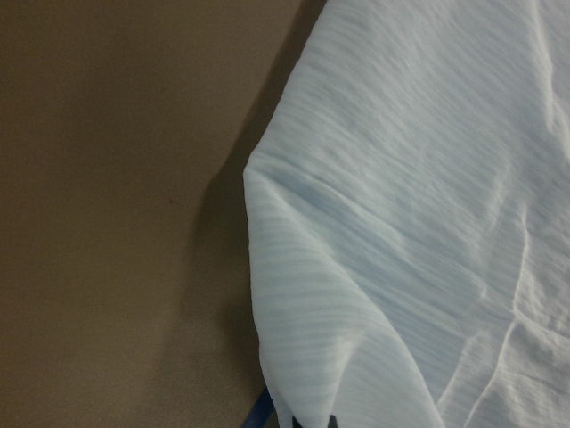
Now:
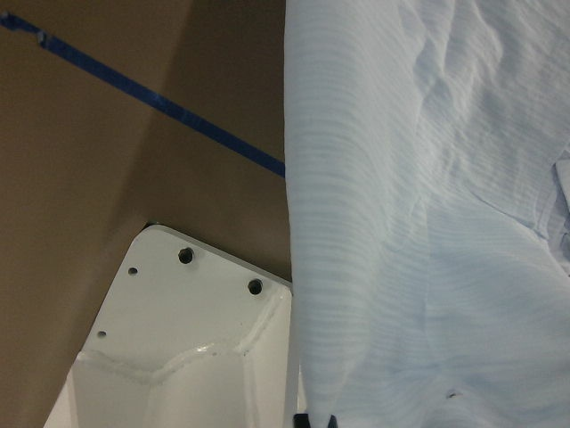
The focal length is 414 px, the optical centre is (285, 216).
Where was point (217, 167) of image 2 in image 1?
out of view
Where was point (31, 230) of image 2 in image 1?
out of view
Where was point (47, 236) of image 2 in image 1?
out of view
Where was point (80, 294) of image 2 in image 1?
out of view
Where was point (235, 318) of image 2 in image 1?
out of view
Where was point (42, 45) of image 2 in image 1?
out of view
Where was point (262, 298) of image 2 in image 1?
out of view
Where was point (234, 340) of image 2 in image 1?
out of view
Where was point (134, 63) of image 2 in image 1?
out of view
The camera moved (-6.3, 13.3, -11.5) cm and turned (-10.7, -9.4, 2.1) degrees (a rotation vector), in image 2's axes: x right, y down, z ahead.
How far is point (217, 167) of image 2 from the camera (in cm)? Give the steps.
In image 1: out of view, so can't triangulate
Depth ≈ 30.9 cm
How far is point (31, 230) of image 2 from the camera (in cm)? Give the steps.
In image 1: out of view, so can't triangulate
Depth ≈ 30.4 cm
